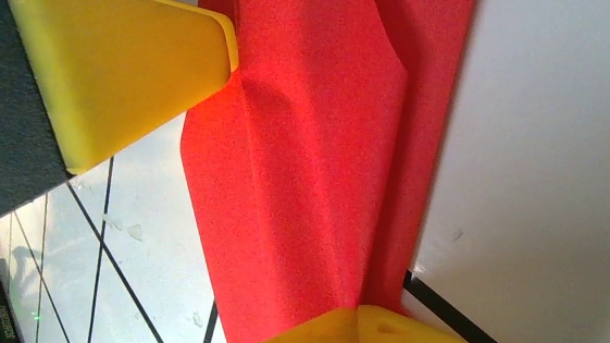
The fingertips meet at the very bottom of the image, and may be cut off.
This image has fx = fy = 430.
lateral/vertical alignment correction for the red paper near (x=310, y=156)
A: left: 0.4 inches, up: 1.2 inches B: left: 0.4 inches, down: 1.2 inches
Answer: A
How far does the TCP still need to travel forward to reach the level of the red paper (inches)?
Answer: 0.9 inches
